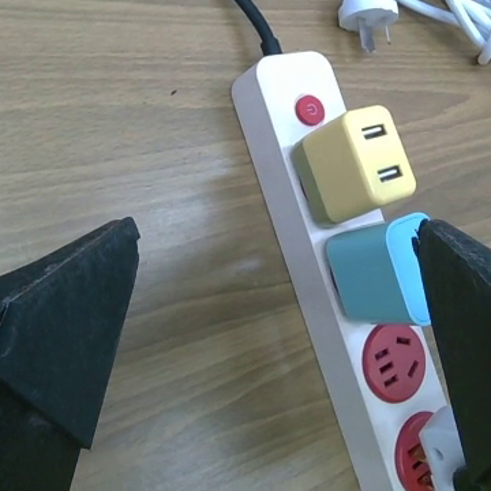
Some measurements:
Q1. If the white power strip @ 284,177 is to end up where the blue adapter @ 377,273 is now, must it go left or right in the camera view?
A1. right

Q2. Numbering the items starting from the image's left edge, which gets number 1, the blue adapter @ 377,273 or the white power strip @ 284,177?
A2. the white power strip

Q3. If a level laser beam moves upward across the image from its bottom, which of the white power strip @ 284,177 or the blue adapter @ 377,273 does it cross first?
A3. the blue adapter

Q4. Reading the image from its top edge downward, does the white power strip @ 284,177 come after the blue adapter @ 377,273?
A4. no

